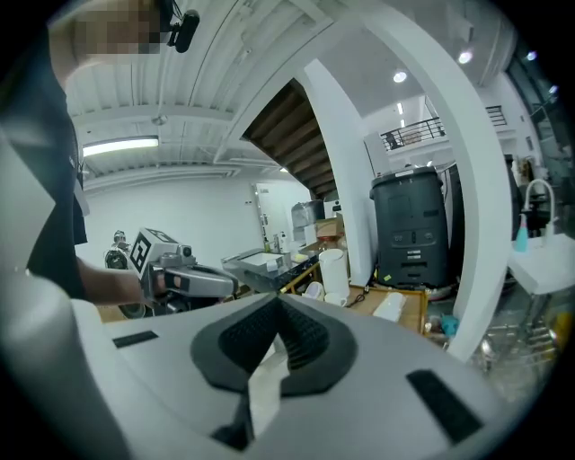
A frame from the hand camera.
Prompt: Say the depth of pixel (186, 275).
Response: 6.1 in

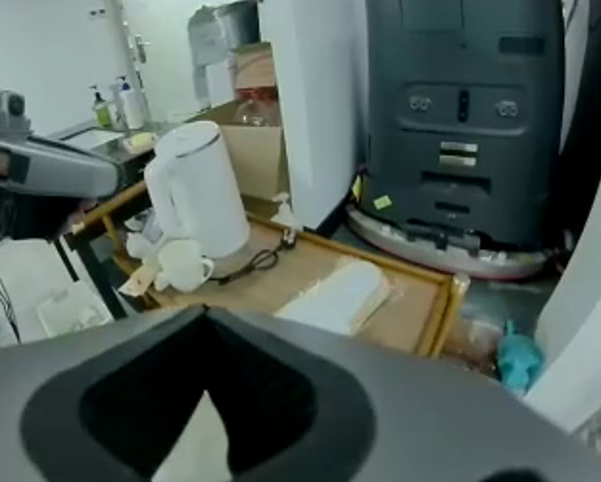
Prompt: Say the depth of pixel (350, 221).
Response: 45.3 in

